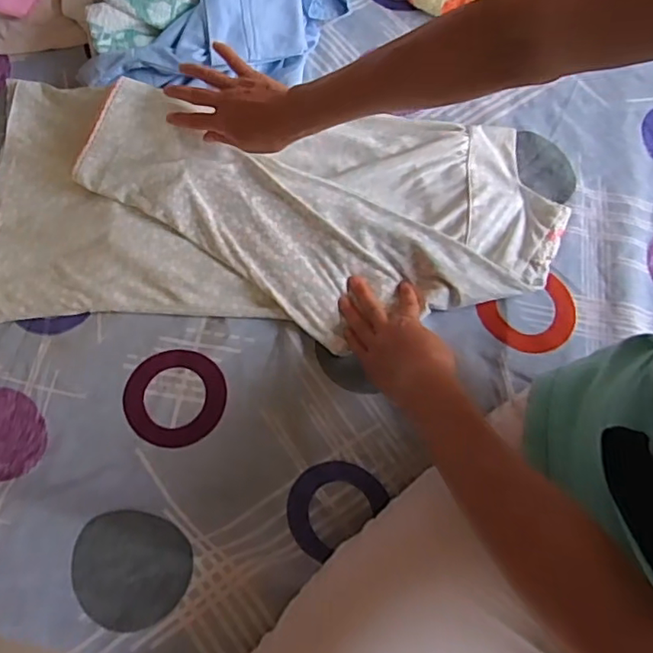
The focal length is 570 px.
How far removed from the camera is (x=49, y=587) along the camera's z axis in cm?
48.6

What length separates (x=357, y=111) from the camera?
0.444 m

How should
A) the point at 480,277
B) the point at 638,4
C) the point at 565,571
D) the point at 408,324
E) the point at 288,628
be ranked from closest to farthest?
the point at 638,4 < the point at 565,571 < the point at 288,628 < the point at 408,324 < the point at 480,277

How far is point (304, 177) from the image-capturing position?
587 millimetres

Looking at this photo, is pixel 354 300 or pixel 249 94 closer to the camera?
pixel 249 94

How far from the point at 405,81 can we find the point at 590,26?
12.4cm

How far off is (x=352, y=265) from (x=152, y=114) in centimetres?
26.4

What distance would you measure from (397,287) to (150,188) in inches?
10.85

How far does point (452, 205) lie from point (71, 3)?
19.49 inches

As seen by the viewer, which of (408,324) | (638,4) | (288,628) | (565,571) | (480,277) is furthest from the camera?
(480,277)

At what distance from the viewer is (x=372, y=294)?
0.581m

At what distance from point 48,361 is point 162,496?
0.170 meters

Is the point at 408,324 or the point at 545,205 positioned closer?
the point at 408,324

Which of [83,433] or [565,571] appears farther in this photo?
[83,433]

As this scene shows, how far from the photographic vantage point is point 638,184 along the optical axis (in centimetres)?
63.3

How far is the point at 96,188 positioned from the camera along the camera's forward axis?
559 mm

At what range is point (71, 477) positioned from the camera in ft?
1.721

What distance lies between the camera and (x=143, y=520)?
51.1 cm

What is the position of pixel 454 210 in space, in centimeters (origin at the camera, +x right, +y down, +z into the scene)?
(13.0, -12.3, 59.2)

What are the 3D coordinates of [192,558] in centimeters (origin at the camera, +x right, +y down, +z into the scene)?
(-11.2, 18.1, 49.6)

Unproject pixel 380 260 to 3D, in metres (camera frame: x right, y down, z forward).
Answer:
(0.053, -0.071, 0.585)

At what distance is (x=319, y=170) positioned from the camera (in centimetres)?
59.5

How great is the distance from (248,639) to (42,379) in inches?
11.31
